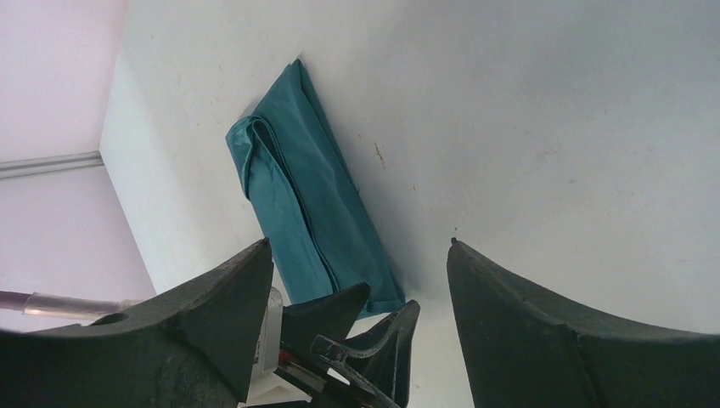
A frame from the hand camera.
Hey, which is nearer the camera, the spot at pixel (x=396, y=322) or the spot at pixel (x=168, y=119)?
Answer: spot at pixel (x=396, y=322)
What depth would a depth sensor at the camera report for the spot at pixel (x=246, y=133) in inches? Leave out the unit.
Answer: 14.9
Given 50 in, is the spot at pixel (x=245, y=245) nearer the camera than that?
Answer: Yes.
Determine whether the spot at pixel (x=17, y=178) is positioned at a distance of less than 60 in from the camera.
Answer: Yes.
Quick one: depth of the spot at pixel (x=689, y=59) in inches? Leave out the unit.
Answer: 6.3
